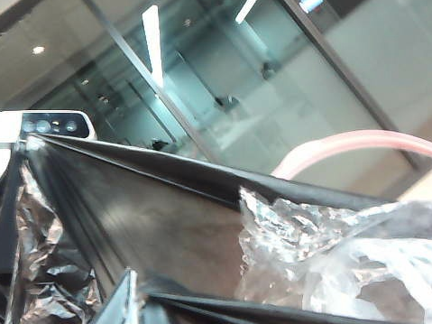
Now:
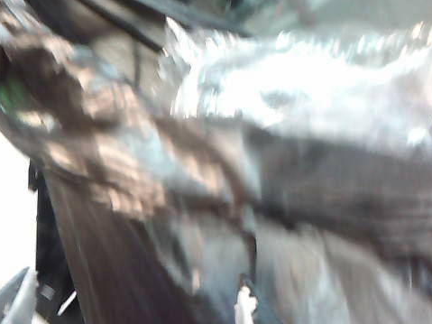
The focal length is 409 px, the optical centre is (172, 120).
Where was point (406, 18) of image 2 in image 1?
hidden
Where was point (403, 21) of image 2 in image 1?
hidden
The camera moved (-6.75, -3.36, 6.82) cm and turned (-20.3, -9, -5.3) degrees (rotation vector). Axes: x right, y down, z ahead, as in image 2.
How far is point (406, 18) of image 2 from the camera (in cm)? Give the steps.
Same point in image 1: hidden, so can't triangulate
Estimated depth ≈ 259.9 cm
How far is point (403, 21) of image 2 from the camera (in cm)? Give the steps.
Same point in image 1: hidden, so can't triangulate
Estimated depth ≈ 260.5 cm
